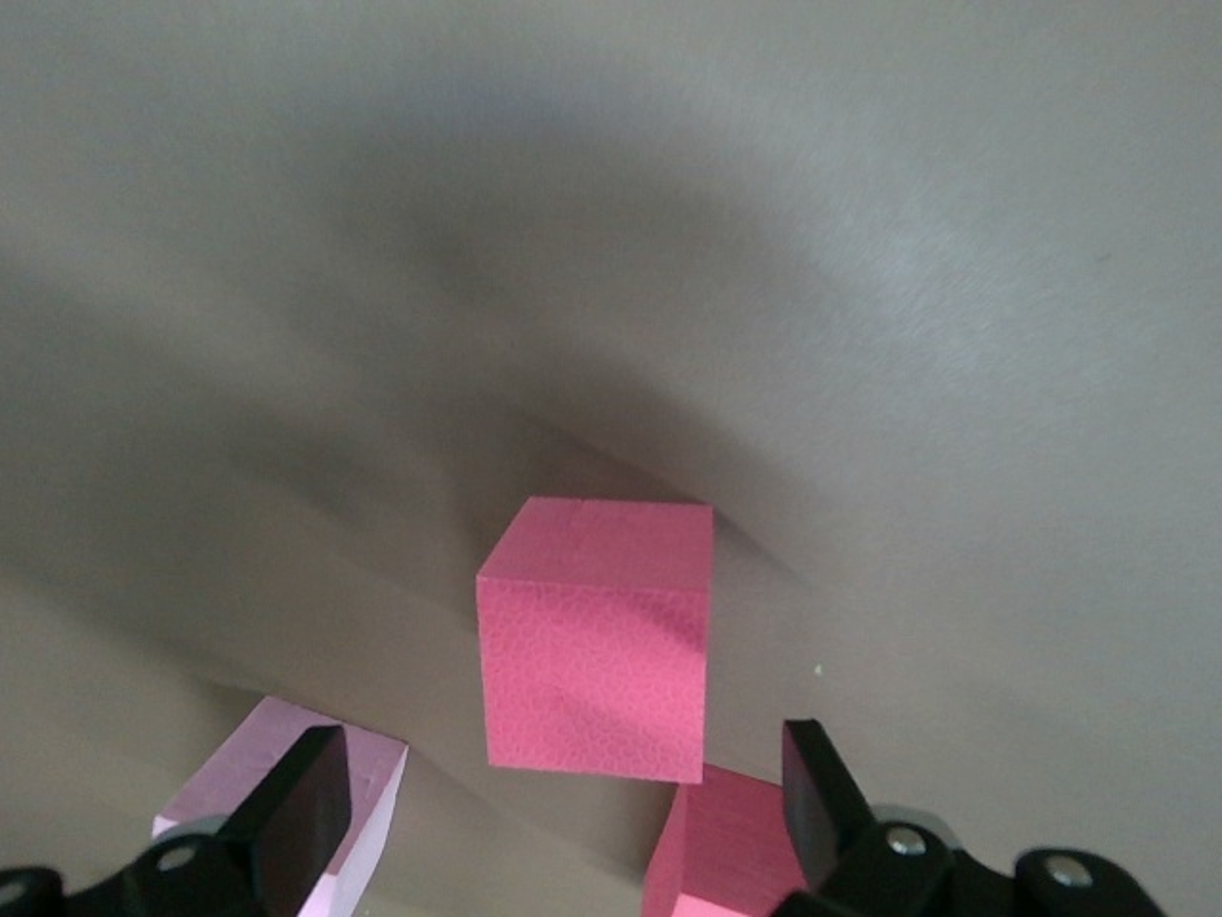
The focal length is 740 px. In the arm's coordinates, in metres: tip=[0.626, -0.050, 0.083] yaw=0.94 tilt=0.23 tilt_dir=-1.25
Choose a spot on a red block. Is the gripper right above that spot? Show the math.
Red block: at (592, 591)
Where the gripper would land: (588, 655)
Offset right in the picture ≈ 0.001 m
Offset up in the picture ≈ 0.018 m
Picture right, in the arm's axes = (cos(yaw), sin(yaw)) = (cos(0.94), sin(0.94)) = (0.590, 0.808)
Picture up, in the arm's axes = (-sin(yaw), cos(yaw)) = (-0.808, 0.590)
Move = offset right × picture right + offset up × picture up = 0.001 × (0.590, 0.808) + 0.018 × (-0.808, 0.590) = (-0.014, 0.011) m
Target = tip + move = (0.626, -0.050) + (-0.014, 0.011) = (0.612, -0.039) m
Distance to move = √((-0.014)² + 0.011²) = 0.018 m
Lined up (within 0.02 m)? 0.018 < 0.02, so yes
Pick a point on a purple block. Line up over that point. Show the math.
Purple block: at (226, 778)
Where the gripper would land: (588, 655)
Offset right in the picture ≈ -0.126 m
Offset up in the picture ≈ -0.066 m
Picture right, in the arm's axes = (cos(yaw), sin(yaw)) = (cos(0.94), sin(0.94)) = (0.590, 0.808)
Picture up, in the arm's axes = (-sin(yaw), cos(yaw)) = (-0.808, 0.590)
Move = offset right × picture right + offset up × picture up = -0.126 × (0.590, 0.808) + (-0.066) × (-0.808, 0.590) = (-0.021, -0.141) m
Target = tip + move = (0.626, -0.050) + (-0.021, -0.141) = (0.605, -0.191) m
Distance to move = √((-0.021)² + (-0.141)²) = 0.143 m
Lined up to begin with (within 0.02 m)? 0.143 ≥ 0.02, so no
